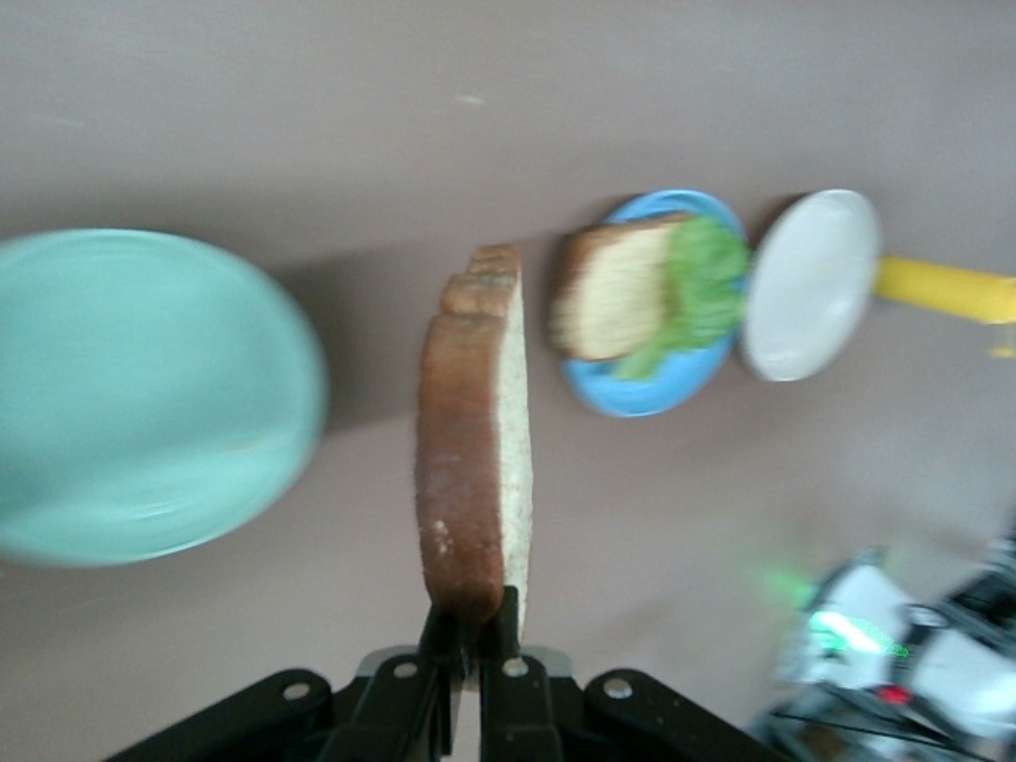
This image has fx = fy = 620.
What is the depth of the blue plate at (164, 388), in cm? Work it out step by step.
Actual size ≈ 19.7 cm
Opposite edges: (163, 235), (163, 554)
Apparent size = 554 - 235 = 319 px
Depth = focal length × actual size / apparent size = 620 × 19.7 / 319 = 38.3 cm
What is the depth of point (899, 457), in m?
0.85
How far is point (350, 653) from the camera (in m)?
0.52
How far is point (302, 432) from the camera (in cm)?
42.6
